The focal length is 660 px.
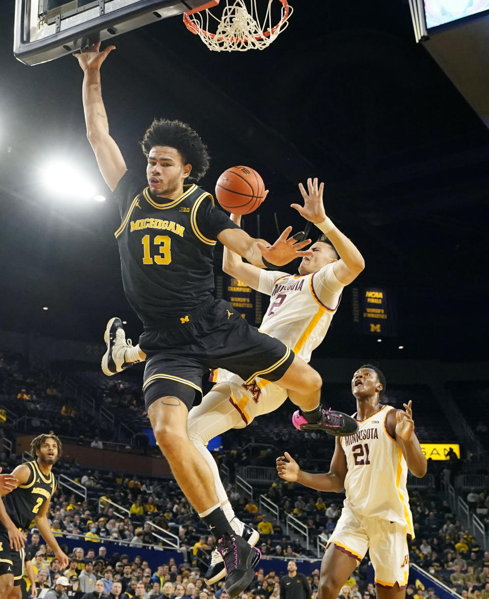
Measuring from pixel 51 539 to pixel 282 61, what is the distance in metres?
10.1

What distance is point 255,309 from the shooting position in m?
20.0

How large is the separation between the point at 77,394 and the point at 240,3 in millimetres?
20307

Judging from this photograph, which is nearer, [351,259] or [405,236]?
[351,259]

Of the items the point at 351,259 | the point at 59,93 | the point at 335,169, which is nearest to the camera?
the point at 351,259

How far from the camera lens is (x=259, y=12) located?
10.8m

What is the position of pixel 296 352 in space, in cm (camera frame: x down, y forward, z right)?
(43, 537, 42)

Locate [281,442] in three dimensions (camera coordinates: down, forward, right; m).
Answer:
(5.50, 25.39, 1.42)

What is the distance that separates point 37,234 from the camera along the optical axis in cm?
2023

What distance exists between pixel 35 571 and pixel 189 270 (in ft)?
29.7

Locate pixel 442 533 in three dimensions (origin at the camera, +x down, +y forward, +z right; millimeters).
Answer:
(6890, 19484, 5847)

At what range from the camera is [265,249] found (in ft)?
13.0

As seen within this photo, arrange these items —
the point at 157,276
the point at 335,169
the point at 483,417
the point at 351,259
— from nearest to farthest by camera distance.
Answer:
1. the point at 157,276
2. the point at 351,259
3. the point at 335,169
4. the point at 483,417

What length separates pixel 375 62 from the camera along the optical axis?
13.2m

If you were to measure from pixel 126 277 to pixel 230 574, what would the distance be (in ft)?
6.38

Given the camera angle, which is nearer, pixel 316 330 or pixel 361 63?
pixel 316 330

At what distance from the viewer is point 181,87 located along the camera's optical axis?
40.1 feet

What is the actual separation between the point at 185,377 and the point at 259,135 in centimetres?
1091

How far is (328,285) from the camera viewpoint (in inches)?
212

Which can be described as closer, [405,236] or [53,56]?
[53,56]

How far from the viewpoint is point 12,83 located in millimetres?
12094

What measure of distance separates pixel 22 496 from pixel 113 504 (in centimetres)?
997

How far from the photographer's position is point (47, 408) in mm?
21938
